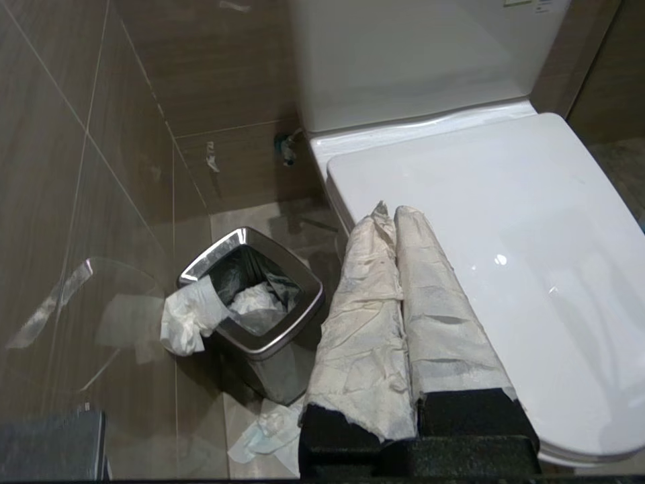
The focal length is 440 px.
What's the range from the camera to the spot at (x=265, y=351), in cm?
Along the camera's viewing axis, the spot at (x=265, y=351) is 67.0 cm out.

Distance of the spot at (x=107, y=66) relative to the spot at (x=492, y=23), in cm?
Between the spot at (x=492, y=23) and the spot at (x=107, y=66), the distance is 56.8 cm.

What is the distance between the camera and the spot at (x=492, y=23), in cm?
The spot at (x=492, y=23) appears at a camera distance of 62.7 cm.

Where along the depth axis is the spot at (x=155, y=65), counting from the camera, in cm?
The distance from the camera to the spot at (x=155, y=65) is 85.8 cm.

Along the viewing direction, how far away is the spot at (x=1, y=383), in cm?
The camera depth at the spot at (x=1, y=383) is 30.8 cm.

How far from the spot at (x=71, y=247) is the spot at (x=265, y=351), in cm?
The Euclidean distance from the spot at (x=265, y=351) to the spot at (x=71, y=247) measures 32.1 cm.

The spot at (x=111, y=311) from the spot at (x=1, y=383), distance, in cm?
In the real scene, the spot at (x=111, y=311) and the spot at (x=1, y=383) are separated by 19.8 cm, point to point.

